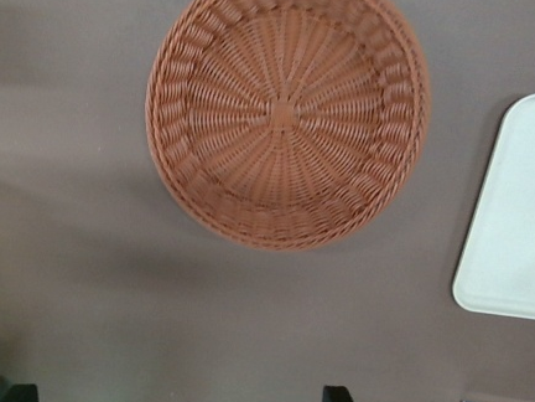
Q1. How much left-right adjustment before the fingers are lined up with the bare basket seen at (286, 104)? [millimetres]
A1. Right: 89 millimetres

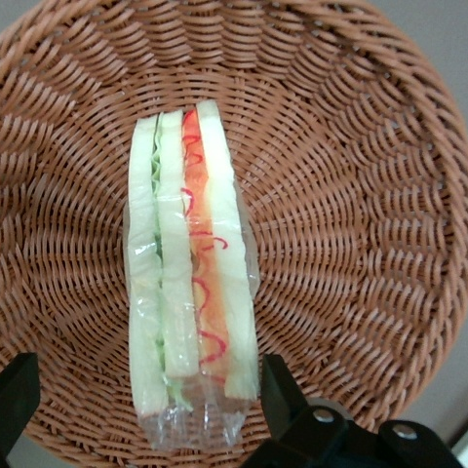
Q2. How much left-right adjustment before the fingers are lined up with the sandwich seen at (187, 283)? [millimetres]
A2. Right: 15 millimetres

